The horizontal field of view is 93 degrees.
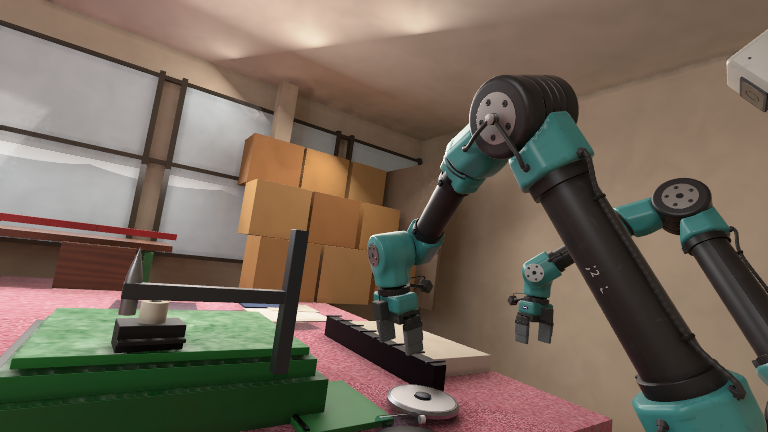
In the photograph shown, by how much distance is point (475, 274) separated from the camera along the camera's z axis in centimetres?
435.8

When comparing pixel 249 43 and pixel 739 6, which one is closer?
pixel 739 6

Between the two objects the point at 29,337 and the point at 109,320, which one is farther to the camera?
the point at 109,320

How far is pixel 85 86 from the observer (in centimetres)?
328.6

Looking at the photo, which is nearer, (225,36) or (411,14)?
(411,14)

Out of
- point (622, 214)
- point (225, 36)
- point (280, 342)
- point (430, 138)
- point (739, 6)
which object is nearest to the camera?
point (280, 342)

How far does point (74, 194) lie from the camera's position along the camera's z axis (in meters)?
3.23

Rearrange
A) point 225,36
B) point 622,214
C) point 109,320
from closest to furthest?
point 622,214 → point 109,320 → point 225,36

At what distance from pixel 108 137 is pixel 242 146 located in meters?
1.20

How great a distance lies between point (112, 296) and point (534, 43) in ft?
11.80

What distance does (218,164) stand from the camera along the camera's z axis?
391.1cm

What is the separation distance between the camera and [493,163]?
54.4 cm

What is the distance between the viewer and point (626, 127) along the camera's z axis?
10.665 feet

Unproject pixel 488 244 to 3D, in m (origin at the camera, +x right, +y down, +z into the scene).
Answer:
(1.231, 0.336, 4.275)

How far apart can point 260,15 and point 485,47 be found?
1899 millimetres

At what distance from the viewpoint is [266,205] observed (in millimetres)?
3400

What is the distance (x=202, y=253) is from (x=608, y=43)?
4.15m

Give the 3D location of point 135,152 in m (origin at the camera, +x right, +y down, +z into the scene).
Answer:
(-2.390, -0.611, 3.490)

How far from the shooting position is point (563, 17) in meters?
2.59

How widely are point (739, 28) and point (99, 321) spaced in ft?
12.80

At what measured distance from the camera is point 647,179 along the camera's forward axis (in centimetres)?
304.7

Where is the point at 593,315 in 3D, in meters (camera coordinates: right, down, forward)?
(1.854, 0.881, 3.212)

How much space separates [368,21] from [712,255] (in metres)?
2.83
